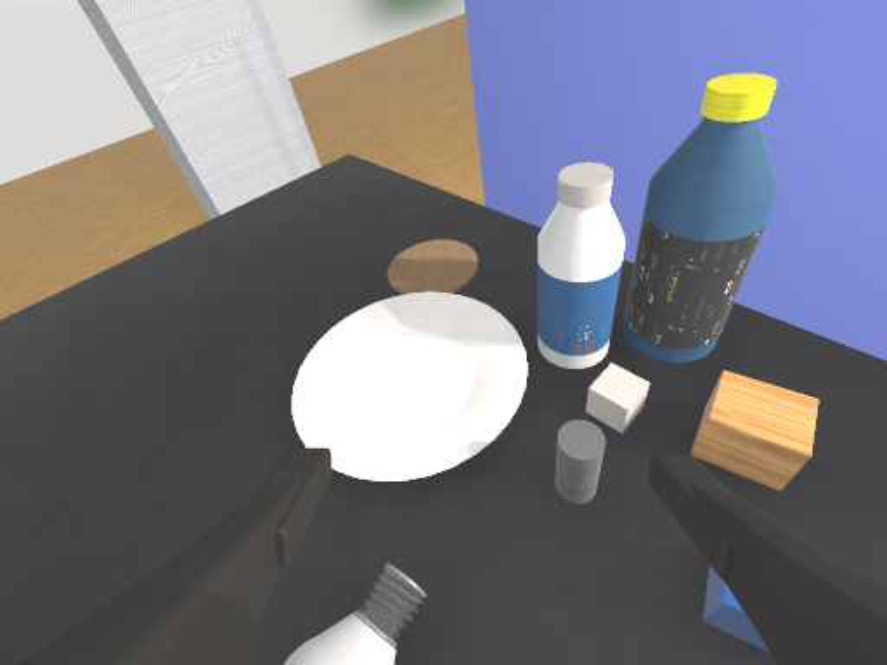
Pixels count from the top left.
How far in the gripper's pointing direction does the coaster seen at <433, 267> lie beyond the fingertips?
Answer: Approx. 344mm.
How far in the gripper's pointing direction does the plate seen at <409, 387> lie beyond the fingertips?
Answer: Approx. 216mm.
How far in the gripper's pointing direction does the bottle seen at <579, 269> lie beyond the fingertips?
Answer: Approx. 166mm.
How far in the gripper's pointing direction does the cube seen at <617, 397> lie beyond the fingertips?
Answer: Approx. 159mm.
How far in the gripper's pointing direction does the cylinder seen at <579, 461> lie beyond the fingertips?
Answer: Approx. 102mm.
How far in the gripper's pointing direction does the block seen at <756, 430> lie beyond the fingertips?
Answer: Approx. 116mm.
